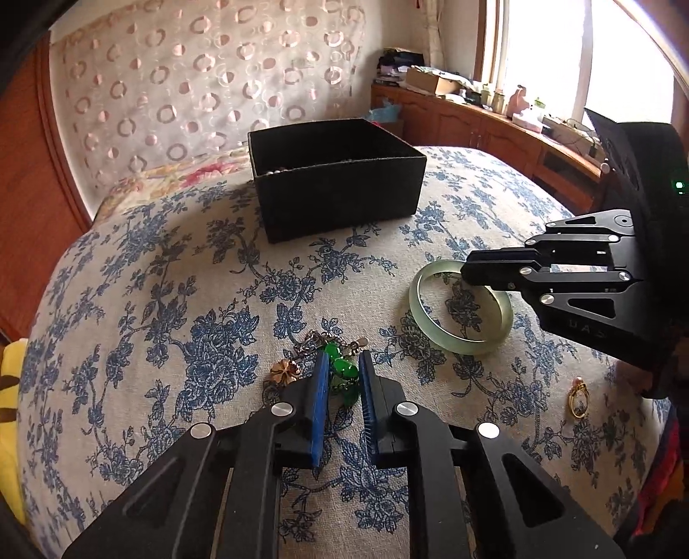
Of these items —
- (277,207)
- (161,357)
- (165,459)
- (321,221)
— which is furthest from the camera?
(321,221)

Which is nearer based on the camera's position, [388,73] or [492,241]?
[492,241]

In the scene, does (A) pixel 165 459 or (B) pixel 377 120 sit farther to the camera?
(B) pixel 377 120

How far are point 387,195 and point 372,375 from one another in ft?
0.47

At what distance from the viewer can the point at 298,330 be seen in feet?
0.48

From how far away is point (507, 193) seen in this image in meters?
0.27

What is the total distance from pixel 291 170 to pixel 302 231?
0.168ft

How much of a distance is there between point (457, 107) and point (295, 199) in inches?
62.19

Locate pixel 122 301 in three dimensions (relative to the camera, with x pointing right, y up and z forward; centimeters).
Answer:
(-17.3, -0.7, 15.4)

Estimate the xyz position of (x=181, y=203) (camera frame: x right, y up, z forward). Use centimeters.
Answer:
(-18.0, 9.9, 24.1)

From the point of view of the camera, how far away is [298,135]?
0.24m

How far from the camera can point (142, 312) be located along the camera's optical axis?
0.15m

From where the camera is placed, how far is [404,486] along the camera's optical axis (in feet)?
0.30

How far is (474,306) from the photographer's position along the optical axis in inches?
6.20

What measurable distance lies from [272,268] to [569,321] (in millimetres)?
179

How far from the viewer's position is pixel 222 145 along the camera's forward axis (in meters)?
1.61

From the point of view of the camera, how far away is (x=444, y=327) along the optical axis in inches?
5.81

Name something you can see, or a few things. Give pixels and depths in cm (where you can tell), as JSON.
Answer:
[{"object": "wooden sideboard", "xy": [495, 133], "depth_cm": 103.2}, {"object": "gold ring", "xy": [577, 402]}, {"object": "pale green jade bangle", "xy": [430, 336]}]
